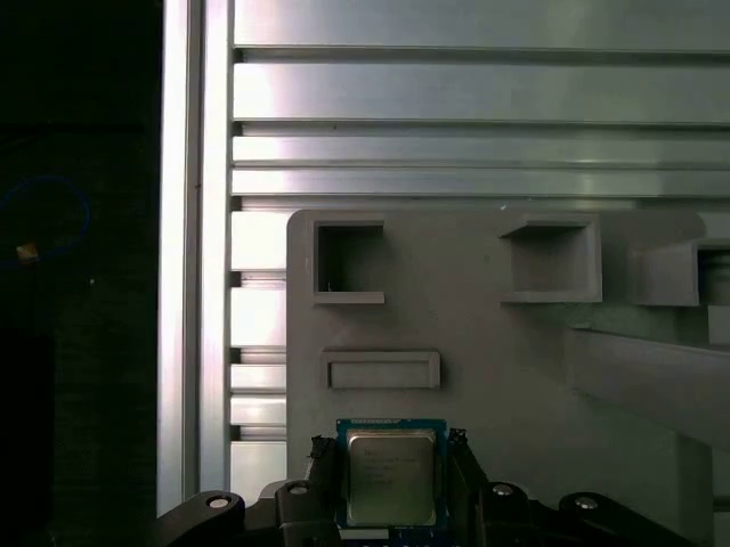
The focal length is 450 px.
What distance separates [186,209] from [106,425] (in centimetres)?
105.1

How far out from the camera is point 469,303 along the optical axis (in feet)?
0.75

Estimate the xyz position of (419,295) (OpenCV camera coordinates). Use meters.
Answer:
(0.027, 0.008, 0.229)

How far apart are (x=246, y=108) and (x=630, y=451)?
0.27 m

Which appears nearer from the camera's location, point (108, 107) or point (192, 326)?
point (192, 326)

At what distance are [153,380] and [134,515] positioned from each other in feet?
1.07

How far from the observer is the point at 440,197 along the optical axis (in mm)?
239

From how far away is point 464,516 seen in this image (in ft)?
0.38

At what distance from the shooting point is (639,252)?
0.748 ft

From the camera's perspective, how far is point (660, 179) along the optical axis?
24.1 centimetres

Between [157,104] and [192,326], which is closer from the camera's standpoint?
[192,326]

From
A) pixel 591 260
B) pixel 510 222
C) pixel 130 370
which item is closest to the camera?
pixel 591 260

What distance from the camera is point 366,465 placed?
144mm

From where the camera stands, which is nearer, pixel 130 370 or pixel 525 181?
pixel 525 181

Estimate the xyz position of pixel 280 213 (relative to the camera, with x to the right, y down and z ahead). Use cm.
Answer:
(-4.5, -3.4, 23.7)

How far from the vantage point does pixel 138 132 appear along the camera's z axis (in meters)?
1.09

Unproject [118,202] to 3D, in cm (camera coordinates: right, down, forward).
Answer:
(-60.2, -18.7, 108.9)

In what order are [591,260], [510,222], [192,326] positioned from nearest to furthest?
[591,260], [510,222], [192,326]

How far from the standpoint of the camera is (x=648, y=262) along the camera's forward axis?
21.9cm

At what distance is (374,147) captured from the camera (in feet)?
0.79

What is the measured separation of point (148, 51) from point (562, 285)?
121.3 cm

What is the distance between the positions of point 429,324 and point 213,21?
19.7 centimetres

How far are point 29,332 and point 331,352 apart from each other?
1.17 meters
